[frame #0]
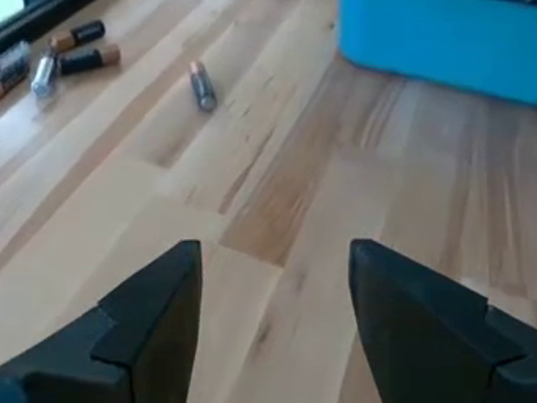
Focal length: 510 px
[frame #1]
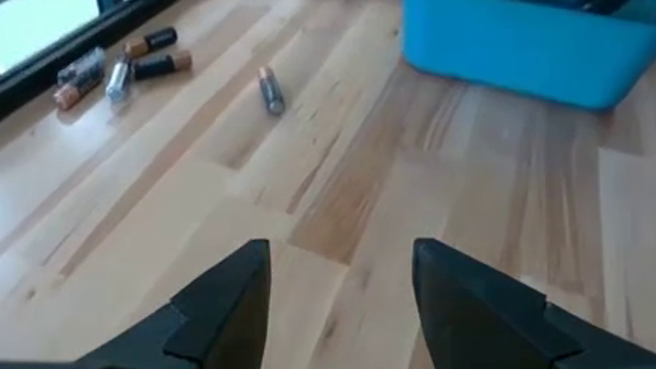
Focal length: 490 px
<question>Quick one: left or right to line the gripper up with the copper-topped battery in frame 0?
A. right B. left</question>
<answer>B</answer>
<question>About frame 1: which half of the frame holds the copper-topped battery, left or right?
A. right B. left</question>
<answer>B</answer>
